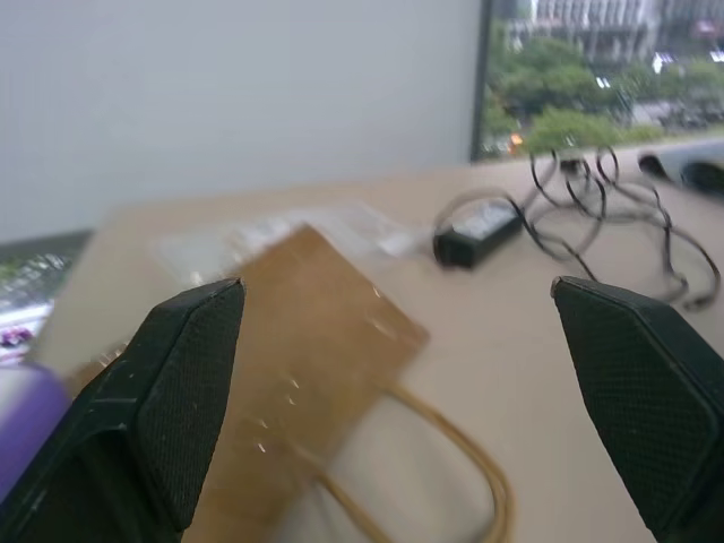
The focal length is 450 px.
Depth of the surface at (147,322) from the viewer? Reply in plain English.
Close to 7.6 cm.
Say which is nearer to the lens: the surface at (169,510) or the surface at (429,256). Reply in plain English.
Looks like the surface at (169,510).
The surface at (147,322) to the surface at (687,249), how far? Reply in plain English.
My estimate is 51.6 cm.
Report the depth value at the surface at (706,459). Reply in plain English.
It's about 5.8 cm away.
